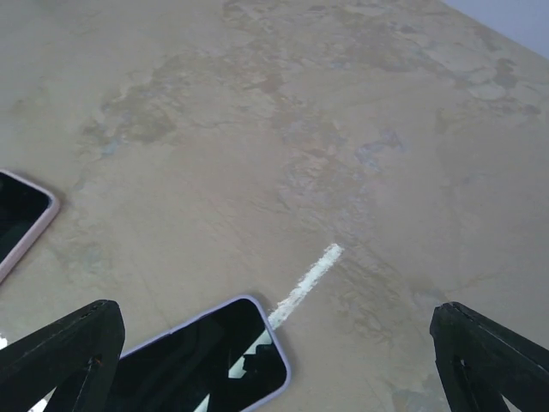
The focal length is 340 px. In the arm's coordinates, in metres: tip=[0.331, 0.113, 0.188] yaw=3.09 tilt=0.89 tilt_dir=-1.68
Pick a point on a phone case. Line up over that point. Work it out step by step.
Phone case: pixel (6, 265)
Going straight down, the gripper lands at: (263, 343)
Error right in the image ≈ -0.210 m
Error up in the image ≈ 0.056 m
Image right, in the arm's axes = (cos(yaw), sin(yaw)) = (cos(3.09), sin(3.09)) = (-0.999, 0.052)
Image up, in the arm's axes = (-sin(yaw), cos(yaw)) = (-0.052, -0.999)
Move = error right · image right + error up · image up = -0.210 · (-0.999, 0.052) + 0.056 · (-0.052, -0.999) = (0.207, -0.067) m
New position = tip + move = (0.331, 0.113) + (0.207, -0.067) = (0.538, 0.046) m
Length of the move = √(0.207² + (-0.067)²) = 0.218 m
Lined up before moving (within 0.02 m)? 0.218 ≥ 0.02, so no
